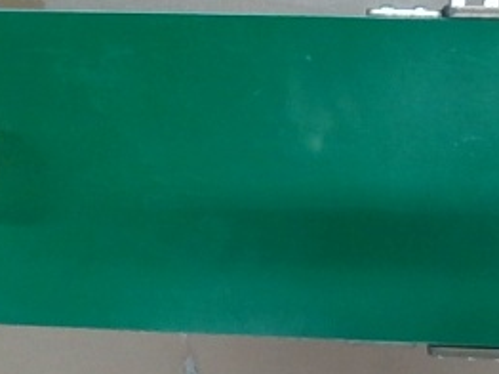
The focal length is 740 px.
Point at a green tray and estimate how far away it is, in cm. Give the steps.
Location: (349, 178)
Edges: (174, 16), (174, 331)
Size in pixels = 331 − 16 = 315 px
Physical size ≈ 14.7 cm
Distance = focal length × physical size / size in pixels = 740 × 14.7 / 315 = 34.5 cm
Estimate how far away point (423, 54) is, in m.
0.323
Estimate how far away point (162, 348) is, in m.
0.434
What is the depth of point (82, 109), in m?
0.337
